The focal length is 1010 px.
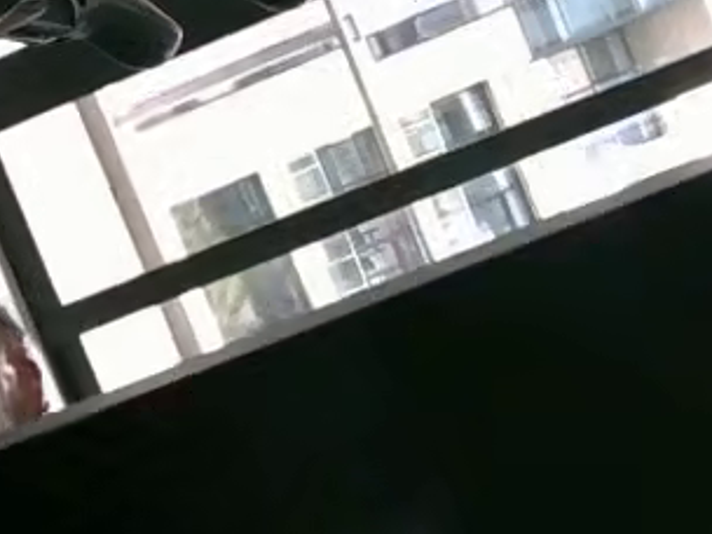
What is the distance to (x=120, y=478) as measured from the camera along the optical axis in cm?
25.9

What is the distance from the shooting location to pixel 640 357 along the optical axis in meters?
0.251

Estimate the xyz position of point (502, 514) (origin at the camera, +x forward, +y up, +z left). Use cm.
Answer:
(25.5, -6.1, -3.6)

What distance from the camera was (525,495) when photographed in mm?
255

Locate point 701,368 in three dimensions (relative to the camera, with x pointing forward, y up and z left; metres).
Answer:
(0.251, -0.024, -0.083)

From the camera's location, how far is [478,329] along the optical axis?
25.1 cm

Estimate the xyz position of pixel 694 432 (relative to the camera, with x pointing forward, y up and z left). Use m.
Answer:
(0.252, -0.040, -0.082)

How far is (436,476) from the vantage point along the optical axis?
0.255 m

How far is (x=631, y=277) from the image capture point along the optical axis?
24.9cm

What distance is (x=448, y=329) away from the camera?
0.252m

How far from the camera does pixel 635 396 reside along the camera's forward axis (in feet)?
0.825

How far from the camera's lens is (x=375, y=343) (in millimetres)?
253
